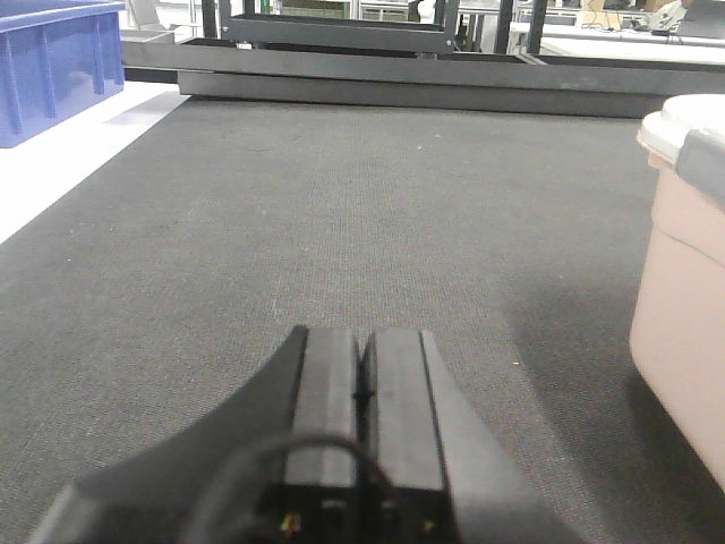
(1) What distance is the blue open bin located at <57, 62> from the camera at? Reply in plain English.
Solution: Looks like 83cm.
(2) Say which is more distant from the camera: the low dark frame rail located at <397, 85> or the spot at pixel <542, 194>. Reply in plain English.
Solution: The low dark frame rail located at <397, 85> is further.
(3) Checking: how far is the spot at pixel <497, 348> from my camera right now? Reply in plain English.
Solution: That's 36cm.
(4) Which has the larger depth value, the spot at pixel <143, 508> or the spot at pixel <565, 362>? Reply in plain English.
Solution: Looks like the spot at pixel <565, 362>.
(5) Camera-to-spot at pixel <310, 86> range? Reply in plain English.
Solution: Roughly 93cm.
